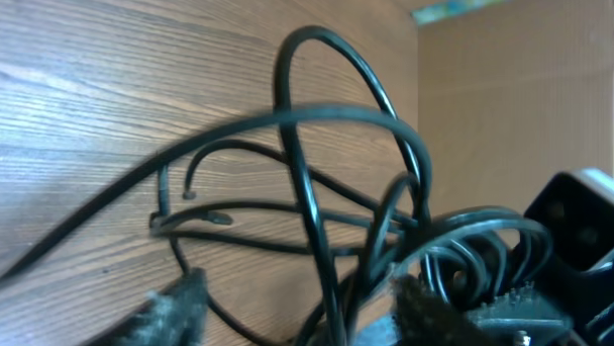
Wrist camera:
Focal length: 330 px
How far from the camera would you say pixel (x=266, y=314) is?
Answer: Roughly 51.5 cm from the viewpoint.
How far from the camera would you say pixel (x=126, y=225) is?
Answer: Roughly 36.1 cm from the viewpoint.
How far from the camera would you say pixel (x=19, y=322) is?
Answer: Roughly 29.4 cm from the viewpoint.
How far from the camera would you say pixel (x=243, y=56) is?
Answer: Roughly 48.2 cm from the viewpoint.
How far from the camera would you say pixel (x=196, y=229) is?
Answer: Roughly 42.5 cm from the viewpoint.
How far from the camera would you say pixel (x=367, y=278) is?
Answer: Roughly 11.6 cm from the viewpoint.
